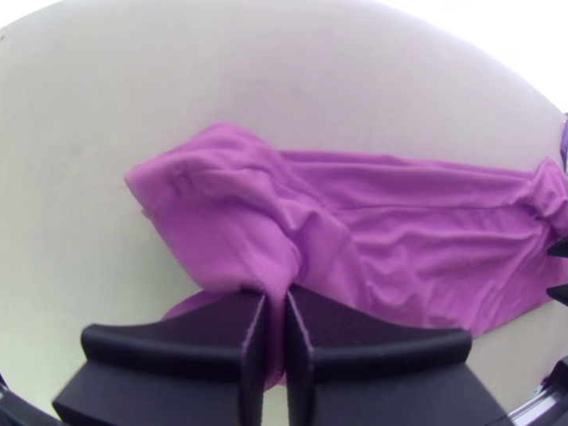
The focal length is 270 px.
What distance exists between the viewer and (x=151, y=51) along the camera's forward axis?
16.9 cm

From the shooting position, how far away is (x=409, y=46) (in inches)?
9.04

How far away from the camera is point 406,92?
221 mm

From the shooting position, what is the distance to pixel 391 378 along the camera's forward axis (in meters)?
0.038

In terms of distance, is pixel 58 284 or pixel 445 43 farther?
pixel 445 43

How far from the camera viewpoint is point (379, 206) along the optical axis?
19.6cm

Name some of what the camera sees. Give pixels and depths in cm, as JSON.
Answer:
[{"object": "shirt", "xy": [419, 229], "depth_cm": 20.2}]

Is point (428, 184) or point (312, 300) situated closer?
point (312, 300)

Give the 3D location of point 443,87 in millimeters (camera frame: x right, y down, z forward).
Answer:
(174, -136, 236)

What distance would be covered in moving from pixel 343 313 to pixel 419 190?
0.579 feet

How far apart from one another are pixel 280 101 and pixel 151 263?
14.6cm

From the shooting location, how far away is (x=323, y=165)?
189mm

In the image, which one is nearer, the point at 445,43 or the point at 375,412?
the point at 375,412

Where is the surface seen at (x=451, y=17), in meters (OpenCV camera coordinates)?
(0.252, -0.291, 0.267)

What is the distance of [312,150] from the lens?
192 millimetres

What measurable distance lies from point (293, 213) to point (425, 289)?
0.139 meters

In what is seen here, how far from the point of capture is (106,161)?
6.23 inches

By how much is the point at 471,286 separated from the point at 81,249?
339mm
